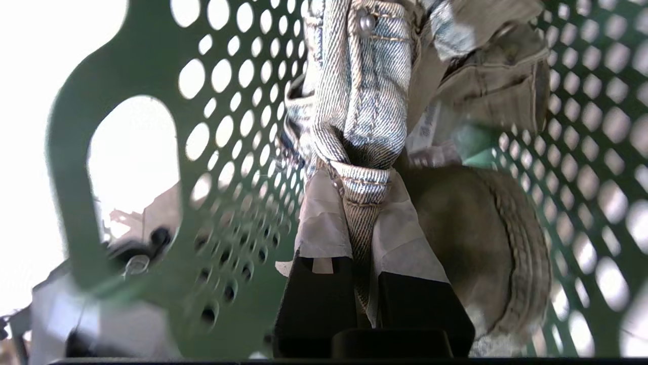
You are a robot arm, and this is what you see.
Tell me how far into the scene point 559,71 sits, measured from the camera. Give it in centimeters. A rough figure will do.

Somewhere near 25cm.

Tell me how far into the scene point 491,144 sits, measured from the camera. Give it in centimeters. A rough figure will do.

Somewhere near 37cm.

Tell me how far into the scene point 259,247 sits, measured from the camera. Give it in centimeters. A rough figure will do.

Somewhere near 33cm.

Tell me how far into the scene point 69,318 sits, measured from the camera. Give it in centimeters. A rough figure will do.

Somewhere near 37cm.

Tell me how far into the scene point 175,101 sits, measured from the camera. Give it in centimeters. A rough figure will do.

Somewhere near 20cm.

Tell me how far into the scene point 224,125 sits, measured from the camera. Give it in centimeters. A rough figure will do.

Somewhere near 24cm.

